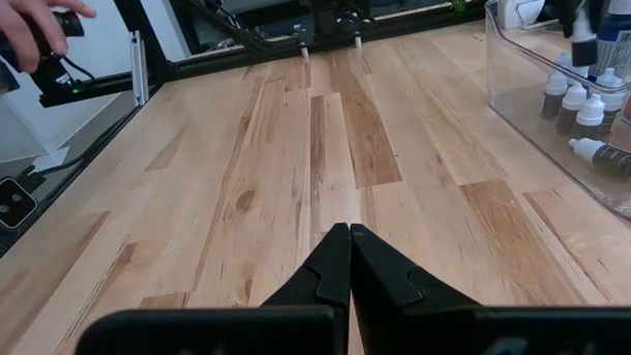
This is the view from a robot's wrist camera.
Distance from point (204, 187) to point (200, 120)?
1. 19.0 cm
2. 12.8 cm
1. 19.0 cm
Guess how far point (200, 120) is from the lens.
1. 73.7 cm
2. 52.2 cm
2. 52.2 cm
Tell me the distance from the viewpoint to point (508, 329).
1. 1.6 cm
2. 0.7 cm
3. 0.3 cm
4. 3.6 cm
4. 3.6 cm
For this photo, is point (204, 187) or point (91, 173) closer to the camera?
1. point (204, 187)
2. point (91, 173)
1. point (204, 187)
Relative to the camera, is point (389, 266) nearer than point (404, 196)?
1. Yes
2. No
1. Yes
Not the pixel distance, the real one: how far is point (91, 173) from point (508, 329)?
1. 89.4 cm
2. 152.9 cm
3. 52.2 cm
3. 52.2 cm
